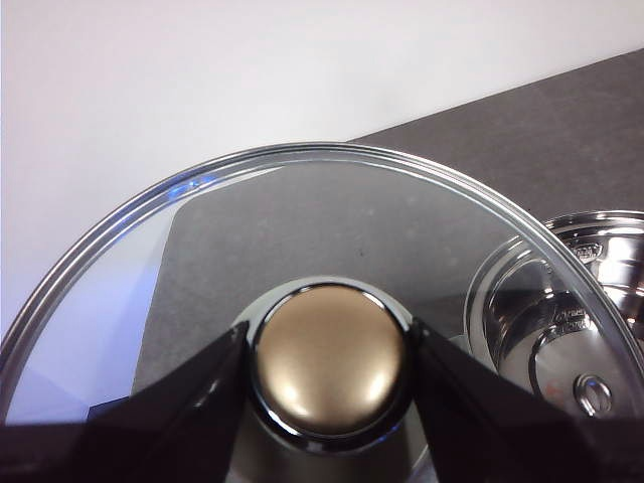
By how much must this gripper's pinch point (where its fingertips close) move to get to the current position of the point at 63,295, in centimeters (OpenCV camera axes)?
(-9.0, -0.9, 2.3)

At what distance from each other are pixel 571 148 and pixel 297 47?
0.45m

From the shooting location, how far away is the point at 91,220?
0.90 metres

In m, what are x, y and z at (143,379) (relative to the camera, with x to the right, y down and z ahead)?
(-0.261, 0.194, 0.645)

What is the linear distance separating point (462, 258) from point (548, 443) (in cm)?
53.8

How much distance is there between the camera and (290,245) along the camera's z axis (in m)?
0.70

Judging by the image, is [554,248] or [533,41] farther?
[533,41]

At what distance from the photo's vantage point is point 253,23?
27.67 inches

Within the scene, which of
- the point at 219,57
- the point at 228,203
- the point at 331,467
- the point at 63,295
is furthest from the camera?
the point at 228,203

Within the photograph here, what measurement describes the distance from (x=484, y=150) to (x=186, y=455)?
29.36 inches

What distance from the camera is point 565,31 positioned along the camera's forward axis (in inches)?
29.60

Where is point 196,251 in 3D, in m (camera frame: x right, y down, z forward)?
(-0.228, 0.015, 0.787)

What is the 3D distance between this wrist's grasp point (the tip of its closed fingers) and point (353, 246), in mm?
522

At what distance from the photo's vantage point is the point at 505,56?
0.77 metres

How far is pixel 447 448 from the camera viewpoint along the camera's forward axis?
0.319 feet

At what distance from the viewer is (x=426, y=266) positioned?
590 millimetres

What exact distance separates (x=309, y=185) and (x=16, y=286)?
2.191 feet

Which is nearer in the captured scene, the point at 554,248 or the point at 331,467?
the point at 331,467

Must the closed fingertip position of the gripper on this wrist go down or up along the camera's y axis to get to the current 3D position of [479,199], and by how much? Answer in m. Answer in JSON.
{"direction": "up", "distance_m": 0.044}

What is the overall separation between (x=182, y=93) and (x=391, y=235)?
0.42m

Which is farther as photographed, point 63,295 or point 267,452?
point 63,295

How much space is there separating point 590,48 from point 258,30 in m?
0.56

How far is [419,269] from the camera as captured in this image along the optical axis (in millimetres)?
591

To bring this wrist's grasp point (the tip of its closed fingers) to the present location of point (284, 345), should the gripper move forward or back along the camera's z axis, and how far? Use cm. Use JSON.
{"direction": "back", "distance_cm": 2.4}

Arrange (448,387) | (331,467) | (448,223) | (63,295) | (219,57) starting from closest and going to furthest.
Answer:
(448,387) → (331,467) → (63,295) → (448,223) → (219,57)

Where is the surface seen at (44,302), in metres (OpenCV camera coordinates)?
(-0.093, 0.020, 0.150)

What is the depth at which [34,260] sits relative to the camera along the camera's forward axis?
935mm
